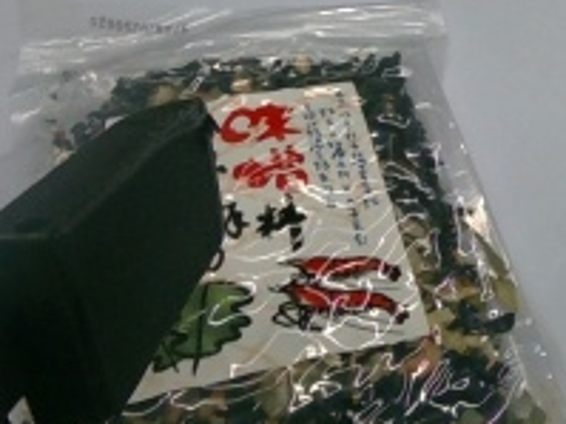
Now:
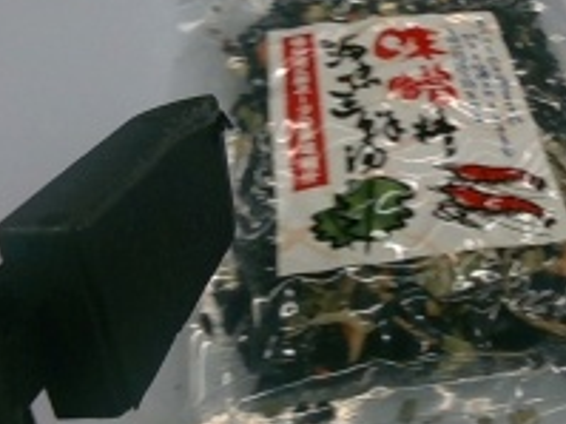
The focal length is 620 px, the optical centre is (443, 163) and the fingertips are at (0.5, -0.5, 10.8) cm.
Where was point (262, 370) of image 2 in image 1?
out of view
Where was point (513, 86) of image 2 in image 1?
[371, 164]
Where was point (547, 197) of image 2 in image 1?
[402, 288]
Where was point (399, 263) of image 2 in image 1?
[230, 382]
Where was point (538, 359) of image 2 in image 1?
out of view
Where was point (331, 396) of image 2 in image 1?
out of view
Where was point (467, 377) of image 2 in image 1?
out of view
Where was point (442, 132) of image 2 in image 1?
[288, 223]
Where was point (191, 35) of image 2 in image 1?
[24, 127]
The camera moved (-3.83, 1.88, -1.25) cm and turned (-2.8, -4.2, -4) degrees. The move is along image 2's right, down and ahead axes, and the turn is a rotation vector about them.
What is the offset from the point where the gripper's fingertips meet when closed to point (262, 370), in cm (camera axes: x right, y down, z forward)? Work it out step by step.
In image 1: out of view, so can't triangulate
Depth by eye ~ 18.1 cm
Right of the camera = (x - centre x) * depth / focal length = (262 - 443) * 18.1 / 620 = -5.3 cm
Down from the camera = (y - centre y) * depth / focal length = (370 - 163) * 18.1 / 620 = 6.0 cm
Offset = (right, down, depth) - fingertips = (-5.3, 6.0, 18.1) - (0.5, -0.5, 10.8) = (-5.8, 6.5, 7.3) cm
Between the fingers? no
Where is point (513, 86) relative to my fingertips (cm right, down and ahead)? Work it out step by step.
In image 1: (371, 164)
Lens distortion: small
Corrected for the turn = (371, 164) rotated by (2.8, 4.2, 4) degrees = (418, 130)
Shift in x = 418 - 513 = -95 px
Pixels from centre = 418 - 443 = -25 px
Depth = (focal length * move right - pixels from centre * move ahead) / shift = (620 * (-3.83) - (-25) * (-1.25)) / (-95) = (-2374.6 - 31.25) / (-95) = -2405.85 / (-95) = 25.3 cm
Right of the camera = (x - centre x) * depth / focal length = (513 - 443) * 25.3 / 620 = 2.9 cm
Down from the camera = (y - centre y) * depth / focal length = (86 - 163) * 25.3 / 620 = -3.1 cm
Offset = (right, down, depth) - fingertips = (2.9, -3.1, 25.3) - (0.5, -0.5, 10.8) = (2.4, -2.6, 14.5) cm
Between the fingers? no
